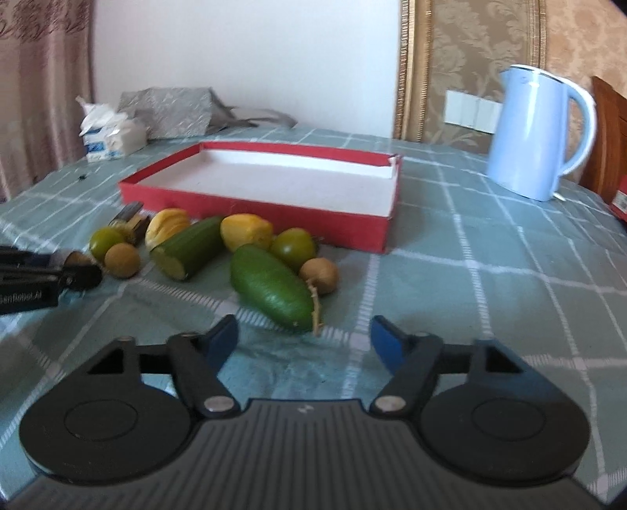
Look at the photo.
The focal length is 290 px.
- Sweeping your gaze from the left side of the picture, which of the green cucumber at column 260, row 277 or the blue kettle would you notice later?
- The blue kettle
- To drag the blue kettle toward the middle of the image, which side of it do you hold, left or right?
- Left
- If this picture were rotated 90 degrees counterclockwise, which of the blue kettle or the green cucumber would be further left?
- The blue kettle
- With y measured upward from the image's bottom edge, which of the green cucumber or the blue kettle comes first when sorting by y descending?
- The blue kettle
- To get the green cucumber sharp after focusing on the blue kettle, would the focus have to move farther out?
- No
